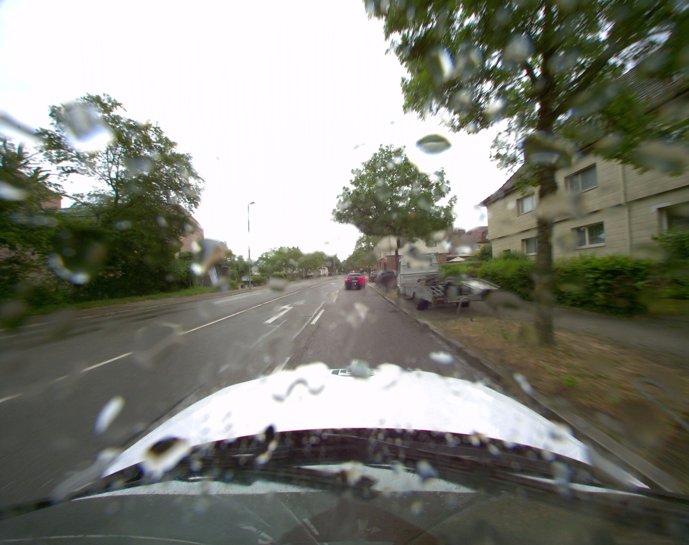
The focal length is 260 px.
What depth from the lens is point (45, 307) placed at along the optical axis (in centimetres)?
1543

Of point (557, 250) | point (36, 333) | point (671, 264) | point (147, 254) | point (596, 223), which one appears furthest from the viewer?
point (147, 254)

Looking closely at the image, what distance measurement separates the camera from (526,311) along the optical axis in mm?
7423

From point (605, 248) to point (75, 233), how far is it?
2534 centimetres

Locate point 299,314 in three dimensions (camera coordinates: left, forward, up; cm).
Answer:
(178, 929, -156)

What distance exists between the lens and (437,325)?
6.73m

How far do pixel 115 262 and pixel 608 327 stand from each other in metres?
25.7

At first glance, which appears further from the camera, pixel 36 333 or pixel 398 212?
pixel 398 212

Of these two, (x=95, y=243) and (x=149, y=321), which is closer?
(x=149, y=321)

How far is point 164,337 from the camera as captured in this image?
6.40 meters

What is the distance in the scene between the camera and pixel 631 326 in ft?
16.9

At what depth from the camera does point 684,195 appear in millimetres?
8725

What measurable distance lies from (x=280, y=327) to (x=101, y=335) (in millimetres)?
4977

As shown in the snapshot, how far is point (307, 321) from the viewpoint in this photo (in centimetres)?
816

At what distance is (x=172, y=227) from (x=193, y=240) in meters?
23.6

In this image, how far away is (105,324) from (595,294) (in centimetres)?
1569

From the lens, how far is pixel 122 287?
20395 millimetres

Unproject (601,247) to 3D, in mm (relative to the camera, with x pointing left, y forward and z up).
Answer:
(-11370, 11621, 1054)

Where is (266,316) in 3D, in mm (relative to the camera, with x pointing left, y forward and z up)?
(2966, 9247, -1597)

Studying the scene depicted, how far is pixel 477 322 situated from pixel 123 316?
1464 centimetres

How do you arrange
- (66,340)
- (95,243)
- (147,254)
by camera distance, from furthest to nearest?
(147,254) → (95,243) → (66,340)

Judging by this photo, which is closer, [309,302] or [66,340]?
[66,340]

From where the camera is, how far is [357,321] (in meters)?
8.04
